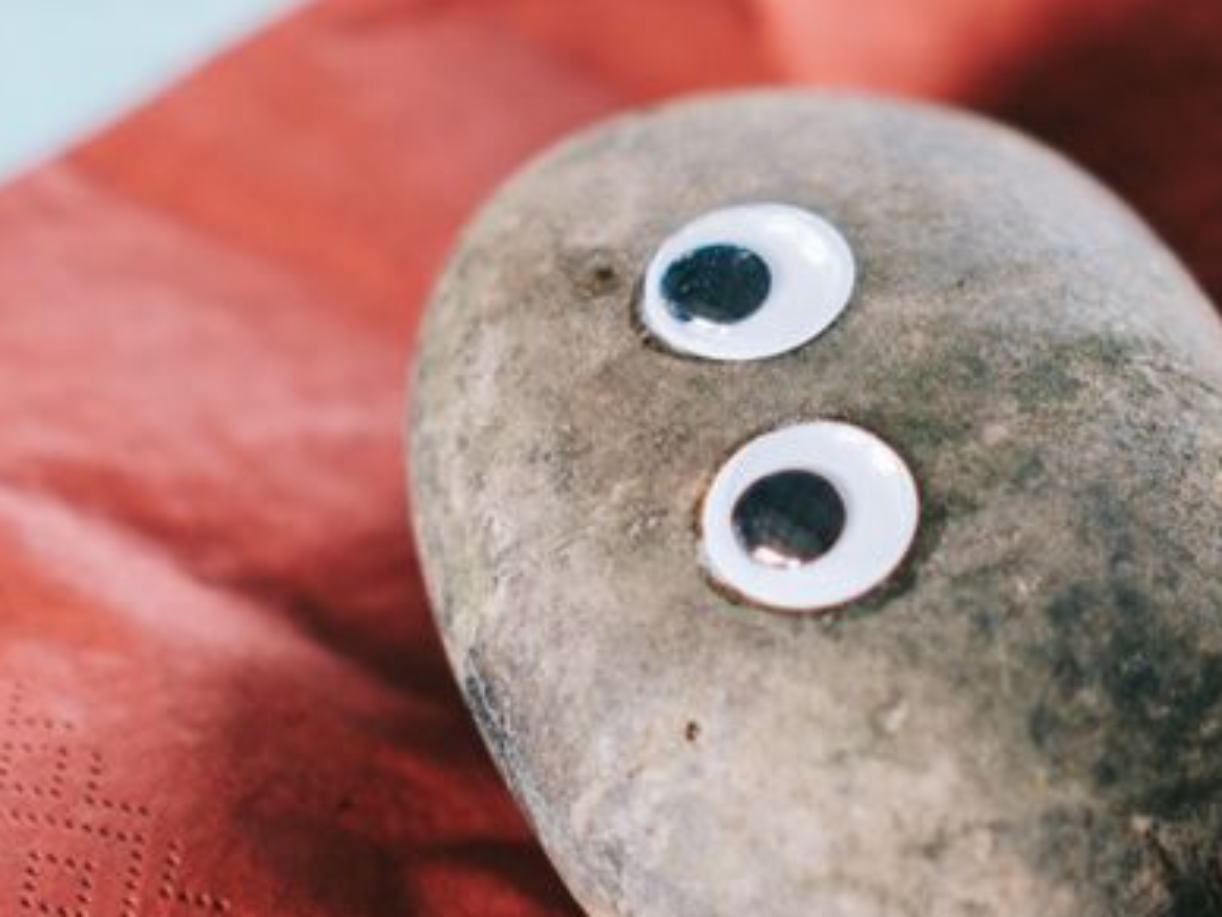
Looking at this photo, what's the depth of the white plastic eye at column 807, row 518? Reply in plain English.
Answer:
Along the camera's viewing axis, the white plastic eye at column 807, row 518 is 11.4 inches out.
Estimate the real-world distance between the gray stone at column 949, row 707 and the white plastic eye at column 807, row 518. Reply in plain English.
Answer:
distance from the gray stone at column 949, row 707 to the white plastic eye at column 807, row 518 is roughly 0.7 inches
From this vantage point, how far off is the gray stone at column 949, row 707? Reply in plain English.
Answer:
The gray stone at column 949, row 707 lies at roughly 11.2 inches from the camera.
Tell me the distance from the viewpoint to pixel column 719, row 398. Reply in plain English.
Answer:
Pixel column 719, row 398 sits 11.7 inches from the camera.
Quick check: how far is pixel column 719, row 398 from pixel column 744, row 445? Reply in plain English.
Answer:
Pixel column 719, row 398 and pixel column 744, row 445 sit about 0.2 inches from each other.
